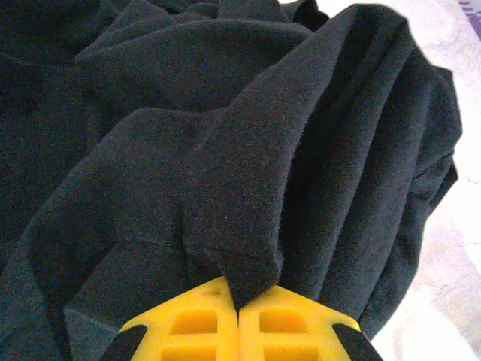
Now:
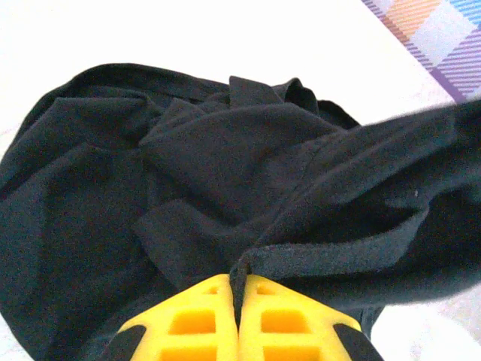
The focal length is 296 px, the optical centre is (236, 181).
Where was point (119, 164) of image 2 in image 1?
[51, 85]
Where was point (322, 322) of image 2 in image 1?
on the gripper
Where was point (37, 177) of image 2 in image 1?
out of view
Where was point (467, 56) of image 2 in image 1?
out of view
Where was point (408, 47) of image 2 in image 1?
out of view
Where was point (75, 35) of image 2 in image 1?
out of view
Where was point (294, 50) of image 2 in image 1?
out of view
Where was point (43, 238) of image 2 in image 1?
out of view
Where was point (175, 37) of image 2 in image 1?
out of view
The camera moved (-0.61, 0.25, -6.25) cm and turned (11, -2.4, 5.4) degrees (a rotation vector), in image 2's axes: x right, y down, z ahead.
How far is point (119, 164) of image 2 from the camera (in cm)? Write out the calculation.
Same point in image 1: (51, 85)
Lens distortion: small
With the camera's turn undone = (51, 85) rotated by (-11, 2.4, -5.4) degrees = (69, 162)
Disparity in x = 69 - 119 = -50 px
Pixels from centre = 69 - 236 = -167 px
Depth = (focal length * move right - pixels from centre * move ahead) / disparity = (296 * (-0.61) - (-167) * (-6.25)) / (-50) = (-180.56 - 1043.75) / (-50) = -1224.31 / (-50) = 24.5 cm
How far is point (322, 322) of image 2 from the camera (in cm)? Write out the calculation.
Same point in image 1: it moves with the camera, so can't triangulate
Estimated depth ≈ 6.4 cm
